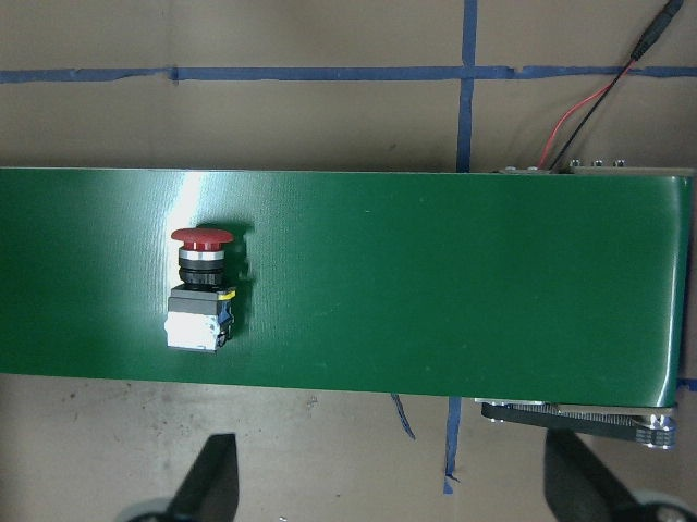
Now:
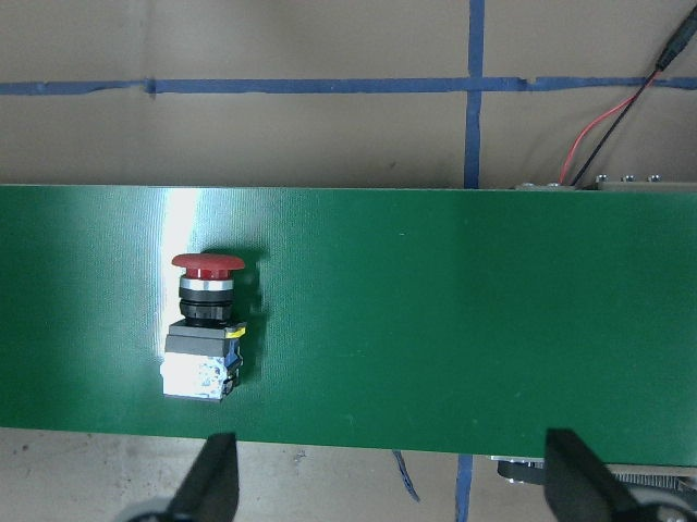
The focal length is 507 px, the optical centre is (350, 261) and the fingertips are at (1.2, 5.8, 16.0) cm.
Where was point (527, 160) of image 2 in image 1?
[514, 142]
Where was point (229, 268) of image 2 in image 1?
[220, 241]
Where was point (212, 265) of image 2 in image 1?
[206, 239]
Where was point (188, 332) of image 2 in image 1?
[187, 295]
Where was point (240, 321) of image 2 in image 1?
[230, 285]
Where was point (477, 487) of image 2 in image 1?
[465, 427]
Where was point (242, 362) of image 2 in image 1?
[233, 320]
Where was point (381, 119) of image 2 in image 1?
[383, 104]
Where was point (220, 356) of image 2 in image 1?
[214, 314]
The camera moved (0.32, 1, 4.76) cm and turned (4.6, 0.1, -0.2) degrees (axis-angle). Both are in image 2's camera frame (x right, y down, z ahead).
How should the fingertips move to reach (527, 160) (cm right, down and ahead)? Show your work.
Same point in image 1: (514, 142)
Lens distortion: small
Without the rotation = (514, 142) rotated by (-4.6, -0.1, 0.2) degrees = (511, 185)
Shift in y = 185 - 160 = 25 px
Pixels from centre = 185 - 261 = -76 px
Depth = (focal length * move down - pixels from centre * move ahead) / shift = (507 * 1 - (-76) * 4.76) / 25 = (507 - (-361.76)) / 25 = 868.76 / 25 = 34.8 cm
Right of the camera = (x - centre x) * depth / focal length = (527 - 350) * 34.8 / 507 = 12.1 cm
Down from the camera = (y - centre y) * depth / focal length = (160 - 261) * 34.8 / 507 = -6.9 cm
Offset = (right, down, depth) - fingertips = (12.1, -6.9, 34.8) - (1.2, 5.8, 16.0) = (10.9, -12.7, 18.8) cm
Between the fingers? no
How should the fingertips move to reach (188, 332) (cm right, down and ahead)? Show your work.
Same point in image 1: (187, 295)
Lens distortion: small
Without the rotation = (187, 295) rotated by (-4.6, -0.1, 0.2) degrees = (184, 336)
Shift in x = 184 - 188 = -4 px, too small to triangulate
Estimated depth: about 27.6 cm
Right of the camera = (x - centre x) * depth / focal length = (188 - 350) * 27.6 / 507 = -8.8 cm
Down from the camera = (y - centre y) * depth / focal length = (332 - 261) * 27.6 / 507 = 3.9 cm
Offset = (right, down, depth) - fingertips = (-8.8, 3.9, 27.6) - (1.2, 5.8, 16.0) = (-10.0, -1.9, 11.6) cm
Between the fingers? no
